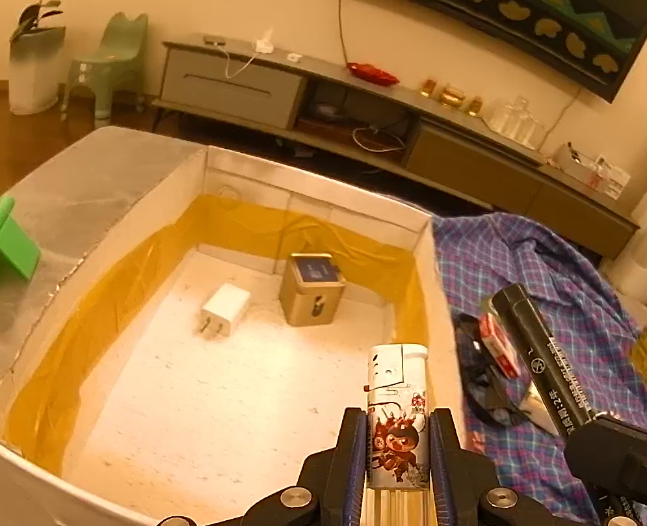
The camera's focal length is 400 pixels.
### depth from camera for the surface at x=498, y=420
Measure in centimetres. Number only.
31.2

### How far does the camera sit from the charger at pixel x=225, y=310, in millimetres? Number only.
338

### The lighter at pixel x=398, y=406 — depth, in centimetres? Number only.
11.3

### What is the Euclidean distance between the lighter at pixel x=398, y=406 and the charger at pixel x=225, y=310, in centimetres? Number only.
25.0

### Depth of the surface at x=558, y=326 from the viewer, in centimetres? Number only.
48.3

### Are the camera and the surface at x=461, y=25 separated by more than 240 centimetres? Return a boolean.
false

